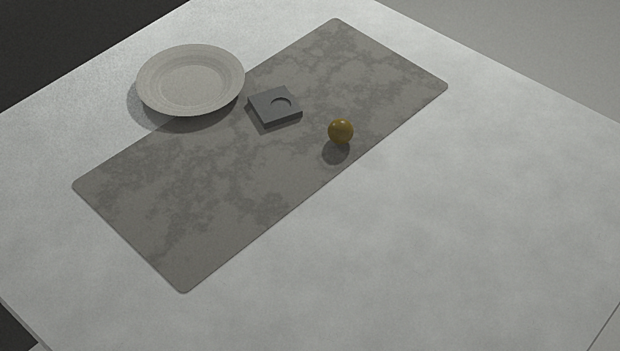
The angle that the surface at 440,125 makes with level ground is 0°.
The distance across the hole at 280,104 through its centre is 3.3 cm.
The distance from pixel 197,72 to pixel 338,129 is 28.4 cm.
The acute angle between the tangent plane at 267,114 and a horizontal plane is 0°.
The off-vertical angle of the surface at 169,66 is 66°.
